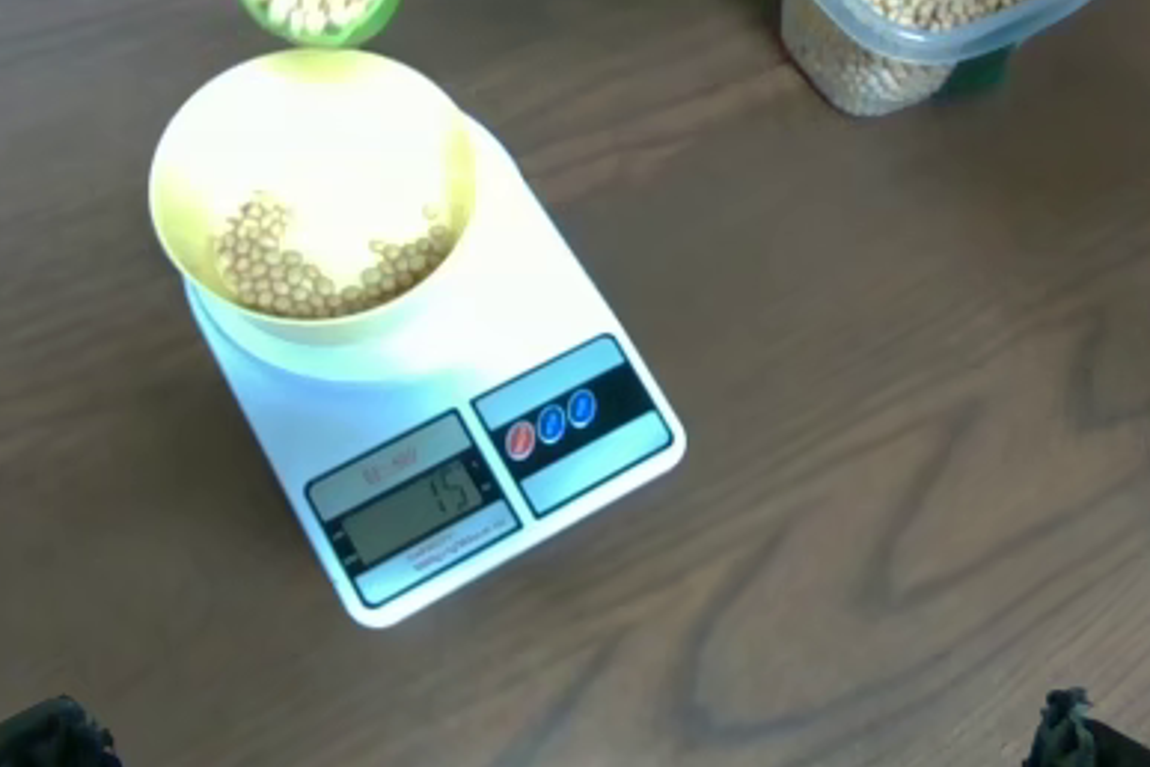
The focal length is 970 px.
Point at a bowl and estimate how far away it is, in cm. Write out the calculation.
Position in the image: (322, 129)
Edge pixels: (150, 197), (473, 197)
Size in pixels = 473 − 150 = 323 px
Real size ≈ 11.7 cm
Distance = focal length × real size / size in pixels = 970 × 11.7 / 323 = 35.1 cm
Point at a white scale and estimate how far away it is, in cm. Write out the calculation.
Position in the image: (456, 432)
Edge pixels: (271, 465), (594, 287)
Size in pixels = √((594 − 271)² + (465 − 287)²) = 369 px
Real size ≈ 15.0 cm
Distance = focal length × real size / size in pixels = 970 × 15.0 / 369 = 39.4 cm
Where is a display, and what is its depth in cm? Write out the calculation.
Position in the image: (435, 500)
Edge pixels: (351, 544), (472, 480)
Size in pixels = √((472 − 351)² + (544 − 480)²) = 137 px
Real size ≈ 5.2 cm
Distance = focal length × real size / size in pixels = 970 × 5.2 / 137 = 36.8 cm
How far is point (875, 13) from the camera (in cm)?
42.0
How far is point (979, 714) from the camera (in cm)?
38.2
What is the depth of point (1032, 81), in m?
0.513
